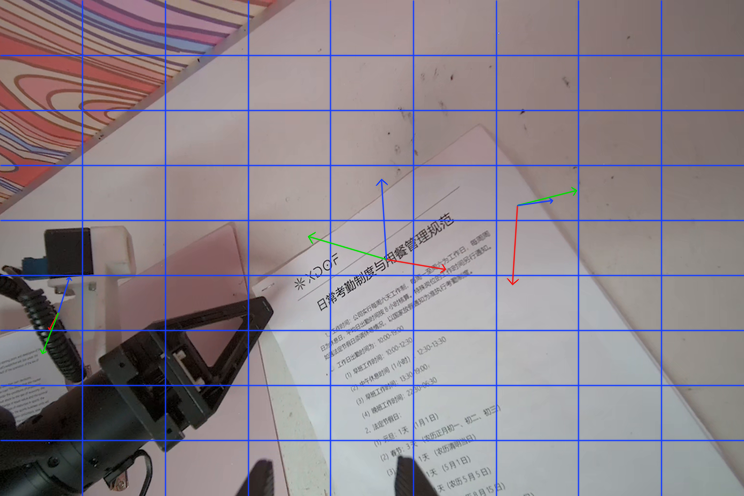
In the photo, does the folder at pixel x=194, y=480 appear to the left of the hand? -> yes
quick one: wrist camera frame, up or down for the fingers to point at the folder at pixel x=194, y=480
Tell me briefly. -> Down, in its own frame.
